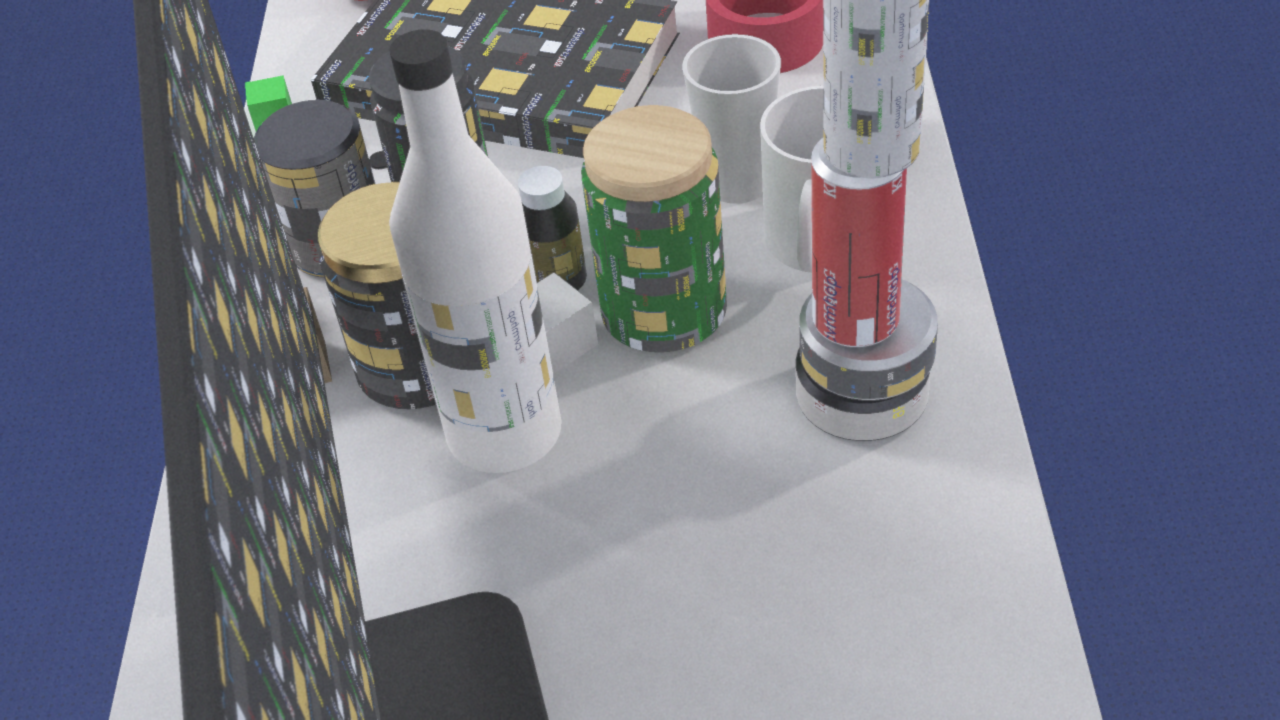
depth from camera for the surface at 492,62
(Unit: metres) -> approximately 1.26 meters
Tell me if the can @ 856,253 is farther away than the surface at 119,80. Reply YES or NO. -> NO
Estimate depth: the cube @ 266,98. (Unit: metres) -> approximately 1.26 meters
What's the straight distance from the cube @ 266,98 over to the bottle @ 469,275? (Unit: metres) -> approximately 0.45 meters
Quick one: the cup @ 733,108 or the bottle @ 469,275, which is farther out from the camera? -> the cup
